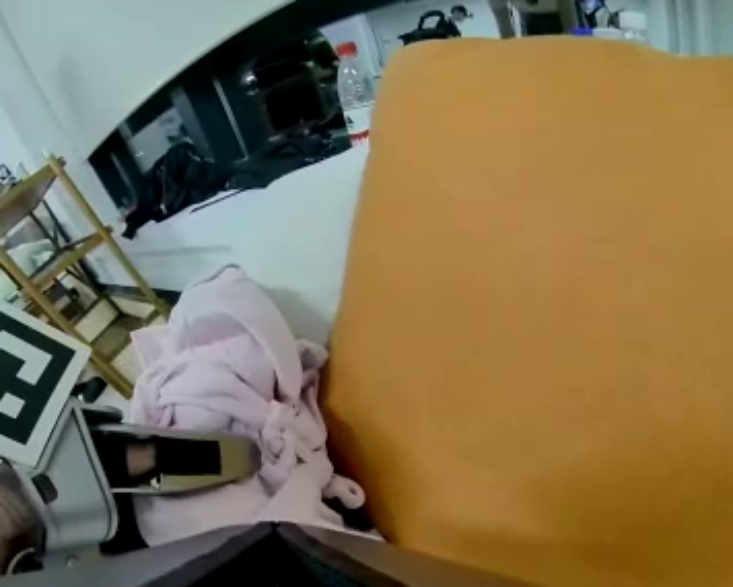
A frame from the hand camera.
measured depth of the point at x=351, y=415: 0.223 metres
the point at x=208, y=342 camera distance: 0.205 metres
point-to-point distance the point at x=243, y=303–the point at x=130, y=386: 0.766 metres
shallower of the point at x=130, y=386 and the point at x=52, y=200: the point at x=130, y=386
depth to the point at x=561, y=400: 0.118 metres
measured distance the point at x=52, y=200 to the point at x=515, y=480: 1.978 metres
depth of the point at x=243, y=303: 0.219 metres
distance from camera to the point at x=515, y=480: 0.126 metres
